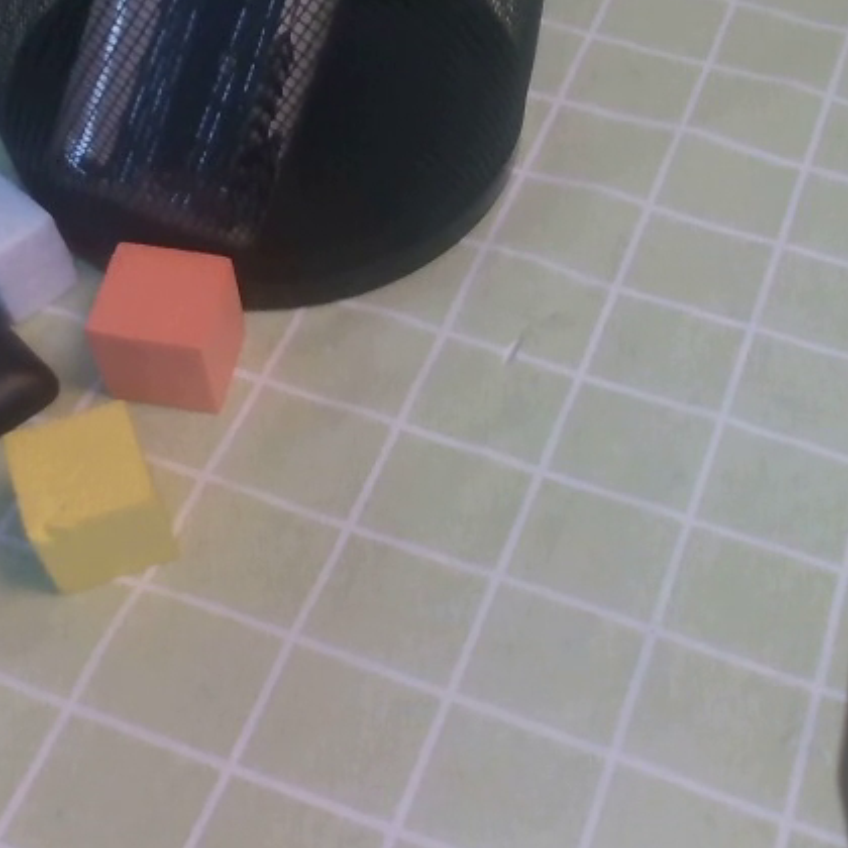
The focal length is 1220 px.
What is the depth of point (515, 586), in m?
0.357
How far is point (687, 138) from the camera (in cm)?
45.7
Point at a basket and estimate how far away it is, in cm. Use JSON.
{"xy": [354, 158], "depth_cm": 39.8}
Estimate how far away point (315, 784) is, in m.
0.325
